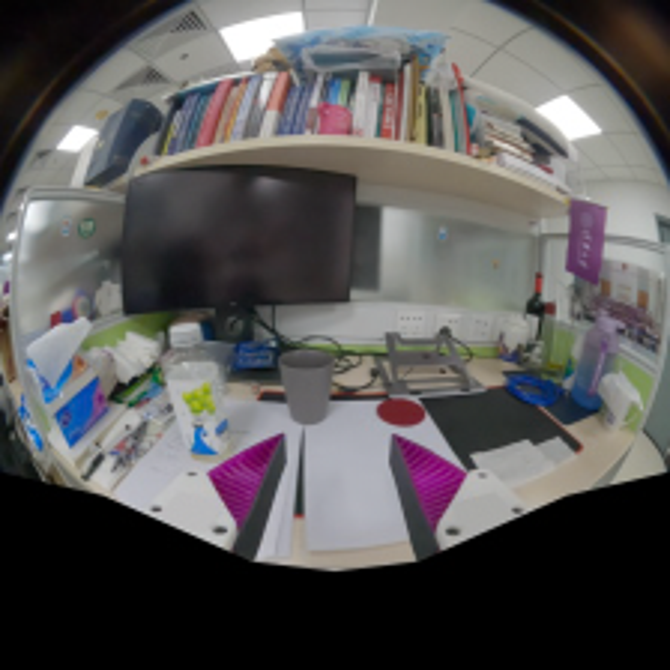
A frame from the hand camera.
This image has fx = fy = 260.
Query: Which of the grey cup and the large dark monitor is at the front, depth-wise? Reply in plain English.
Result: Checking the grey cup against the large dark monitor, the one with less depth is the grey cup.
Query: Hey, how wide's the grey cup in inches? Reply in plain English.
Result: The real width of the grey cup is roughly 2.6 in.
Query: In the real world, how long is the grey cup in inches? Reply in plain English.
Result: Physically, the grey cup is about 4.7 in in length.
